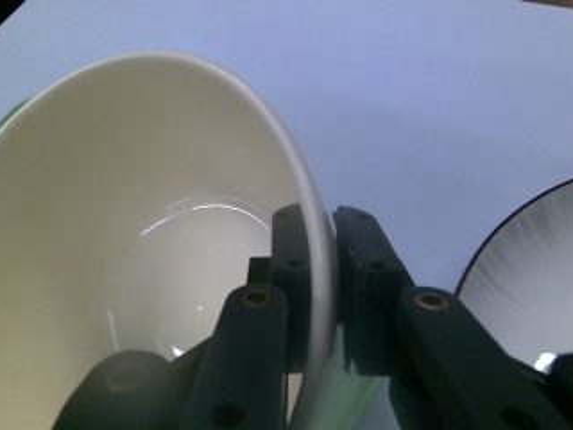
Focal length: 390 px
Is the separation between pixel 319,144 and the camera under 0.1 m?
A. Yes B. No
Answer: B
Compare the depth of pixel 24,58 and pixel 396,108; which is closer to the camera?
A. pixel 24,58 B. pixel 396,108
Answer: B
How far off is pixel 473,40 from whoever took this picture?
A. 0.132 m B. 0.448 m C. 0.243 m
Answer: C
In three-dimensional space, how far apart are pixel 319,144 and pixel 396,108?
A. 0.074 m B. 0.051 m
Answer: B
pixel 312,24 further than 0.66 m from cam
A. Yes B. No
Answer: B
